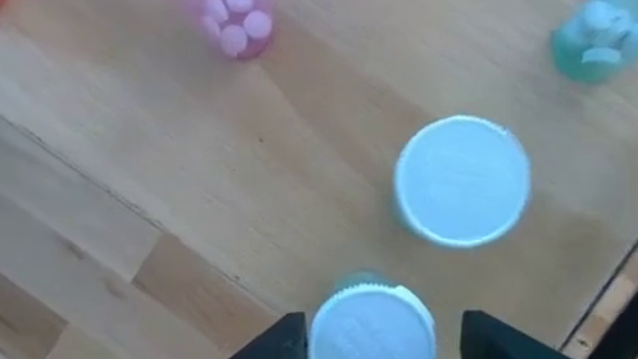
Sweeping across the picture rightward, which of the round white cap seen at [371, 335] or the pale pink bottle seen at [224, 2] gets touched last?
the round white cap
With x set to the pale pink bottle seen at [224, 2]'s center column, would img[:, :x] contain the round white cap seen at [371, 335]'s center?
no
